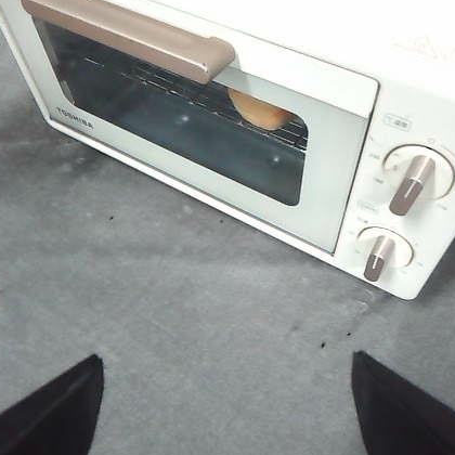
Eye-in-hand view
- oven pixel: [325, 124]
- bread (x, y): [262, 112]
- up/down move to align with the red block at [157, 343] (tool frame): red block not visible
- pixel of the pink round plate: no pink round plate in this image
